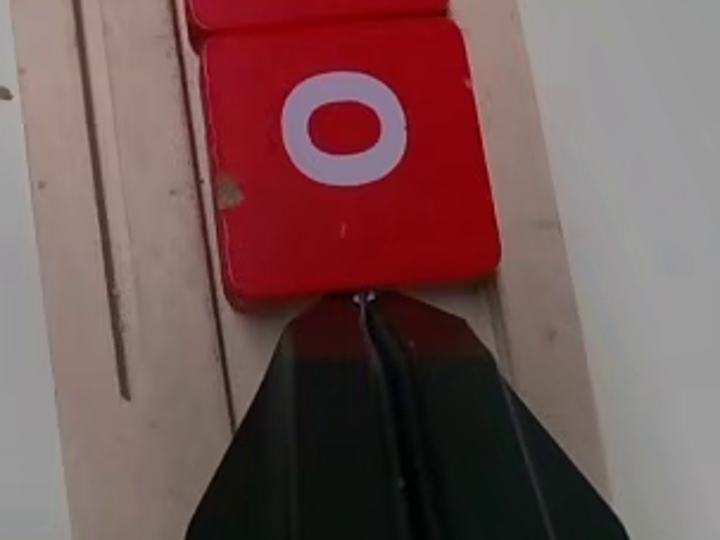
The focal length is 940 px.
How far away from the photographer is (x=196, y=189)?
10.6cm

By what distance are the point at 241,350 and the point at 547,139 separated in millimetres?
48

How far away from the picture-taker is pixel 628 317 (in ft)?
0.394

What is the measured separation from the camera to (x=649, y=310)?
121mm

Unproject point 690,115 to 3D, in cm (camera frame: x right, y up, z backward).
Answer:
(4.2, 2.0, -12.5)

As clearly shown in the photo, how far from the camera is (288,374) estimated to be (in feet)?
0.264

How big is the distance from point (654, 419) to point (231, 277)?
0.056m

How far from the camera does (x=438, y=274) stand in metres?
0.105

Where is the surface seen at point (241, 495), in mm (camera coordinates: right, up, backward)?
(-9, -17, -71)

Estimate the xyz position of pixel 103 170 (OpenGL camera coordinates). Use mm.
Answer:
(-29, 11, -106)

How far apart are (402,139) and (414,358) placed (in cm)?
3.4

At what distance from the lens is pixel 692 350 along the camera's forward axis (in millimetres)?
121

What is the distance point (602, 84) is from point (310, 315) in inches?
2.14

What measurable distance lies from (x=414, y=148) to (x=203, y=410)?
37 millimetres

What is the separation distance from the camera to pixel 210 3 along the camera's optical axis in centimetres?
10.4

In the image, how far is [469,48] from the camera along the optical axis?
115mm

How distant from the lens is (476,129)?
4.25 inches
